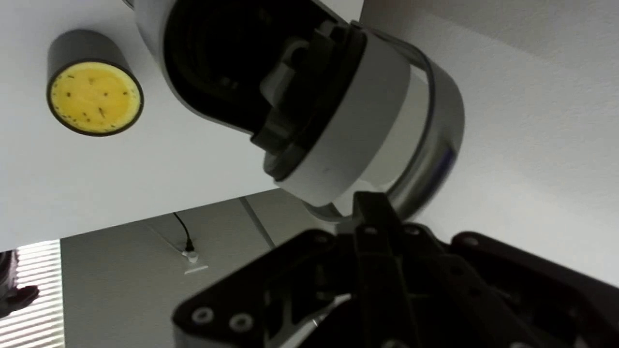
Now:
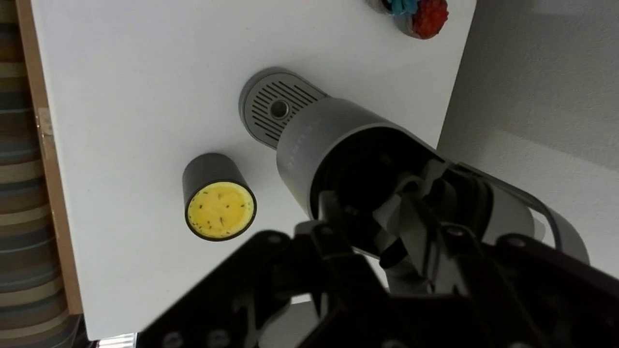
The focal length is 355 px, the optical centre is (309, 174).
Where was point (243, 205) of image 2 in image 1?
[125, 92]
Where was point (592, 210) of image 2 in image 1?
[501, 93]
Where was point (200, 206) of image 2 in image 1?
[67, 93]
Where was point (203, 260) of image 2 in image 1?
[100, 161]
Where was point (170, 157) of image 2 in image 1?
[22, 34]
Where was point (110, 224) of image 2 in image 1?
out of view
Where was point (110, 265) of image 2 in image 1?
out of view
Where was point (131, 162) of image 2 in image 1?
out of view
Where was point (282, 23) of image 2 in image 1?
out of view
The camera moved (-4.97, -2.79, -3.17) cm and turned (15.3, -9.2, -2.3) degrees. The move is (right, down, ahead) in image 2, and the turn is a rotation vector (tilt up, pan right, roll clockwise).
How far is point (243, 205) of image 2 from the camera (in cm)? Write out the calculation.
In image 1: (125, 92)
Lens distortion: small
Corrected for the turn = (125, 92) rotated by (-15.3, 9.2, 2.3) degrees = (197, 185)
Shift in x = 197 − 243 = -46 px
Pixels from centre = 197 − 309 = -112 px
Depth = (focal length × move right − pixels from centre × move ahead) ÷ shift = (355 × (-4.97) − (-112) × (-3.17)) ÷ (-46) = (-1764.35 − 355.04) ÷ (-46) = -2119.39 ÷ (-46) = 46.1 cm
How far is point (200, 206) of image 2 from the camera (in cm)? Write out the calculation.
In image 1: (67, 93)
Lens distortion: small
Corrected for the turn = (67, 93) rotated by (-15.3, 9.2, 2.3) degrees = (149, 185)
Shift in x = 149 − 200 = -51 px
Pixels from centre = 149 − 309 = -160 px
Depth = (focal length × move right − pixels from centre × move ahead) ÷ shift = (355 × (-4.97) − (-160) × (-3.17)) ÷ (-51) = (-1764.35 − 507.2) ÷ (-51) = -2271.55 ÷ (-51) = 44.5 cm
